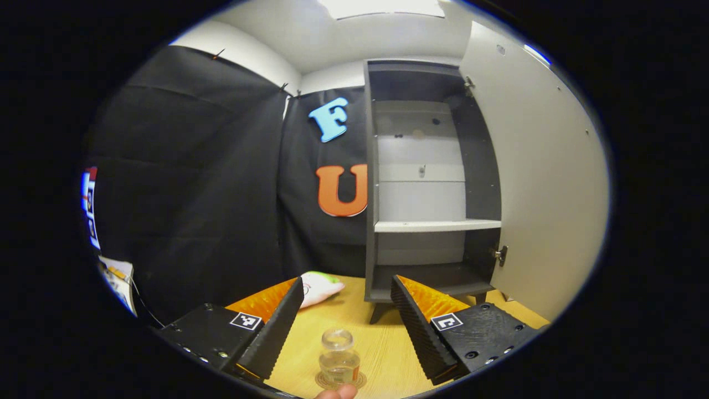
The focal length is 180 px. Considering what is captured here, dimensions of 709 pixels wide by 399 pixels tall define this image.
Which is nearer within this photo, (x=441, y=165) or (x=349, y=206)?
(x=441, y=165)

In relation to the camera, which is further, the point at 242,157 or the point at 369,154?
the point at 242,157

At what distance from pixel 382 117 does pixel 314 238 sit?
2.333 feet

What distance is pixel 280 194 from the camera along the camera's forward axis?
3.023 ft

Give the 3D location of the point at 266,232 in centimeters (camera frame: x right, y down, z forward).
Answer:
(-45.8, 19.3, 85.8)

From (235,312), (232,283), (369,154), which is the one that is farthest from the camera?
(232,283)

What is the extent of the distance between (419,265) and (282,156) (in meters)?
0.916

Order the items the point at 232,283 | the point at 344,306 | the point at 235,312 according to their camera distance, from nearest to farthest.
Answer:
the point at 235,312
the point at 344,306
the point at 232,283

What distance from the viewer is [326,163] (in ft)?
2.953

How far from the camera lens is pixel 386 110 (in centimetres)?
64.8

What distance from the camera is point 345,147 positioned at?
89.1 cm

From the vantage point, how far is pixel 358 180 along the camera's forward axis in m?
0.826

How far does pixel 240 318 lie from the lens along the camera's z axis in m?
0.062

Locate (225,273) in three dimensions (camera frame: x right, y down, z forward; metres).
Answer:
(-0.630, 0.410, 0.643)

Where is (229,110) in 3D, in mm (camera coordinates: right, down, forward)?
(-614, -512, 618)

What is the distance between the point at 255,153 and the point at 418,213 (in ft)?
2.767

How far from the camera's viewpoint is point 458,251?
0.550m

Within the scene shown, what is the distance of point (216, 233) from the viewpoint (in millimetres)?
639

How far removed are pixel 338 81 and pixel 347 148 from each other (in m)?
1.170

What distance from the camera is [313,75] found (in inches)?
59.22

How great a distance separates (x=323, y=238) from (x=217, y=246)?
0.538 m

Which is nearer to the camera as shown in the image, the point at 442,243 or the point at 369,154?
the point at 369,154

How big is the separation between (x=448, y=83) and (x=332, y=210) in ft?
2.653
